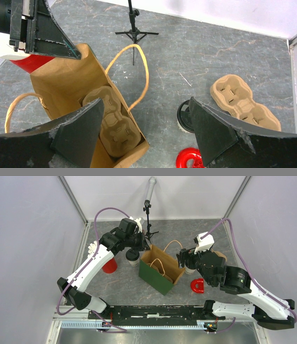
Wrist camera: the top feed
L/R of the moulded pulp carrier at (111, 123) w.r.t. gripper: left
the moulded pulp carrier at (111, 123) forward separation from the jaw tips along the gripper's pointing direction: 10.9 centimetres
